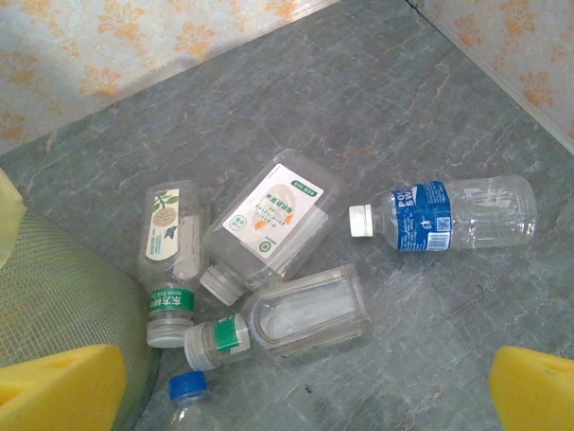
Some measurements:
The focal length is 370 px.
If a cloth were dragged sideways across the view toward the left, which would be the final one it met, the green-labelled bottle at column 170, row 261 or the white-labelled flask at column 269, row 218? the green-labelled bottle
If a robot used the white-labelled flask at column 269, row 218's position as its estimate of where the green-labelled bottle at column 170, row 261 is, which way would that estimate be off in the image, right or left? right
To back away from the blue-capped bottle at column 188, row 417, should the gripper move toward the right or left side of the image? right
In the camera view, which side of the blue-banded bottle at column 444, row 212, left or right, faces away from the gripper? right
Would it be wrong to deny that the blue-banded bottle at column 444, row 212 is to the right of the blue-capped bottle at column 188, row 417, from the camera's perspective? yes
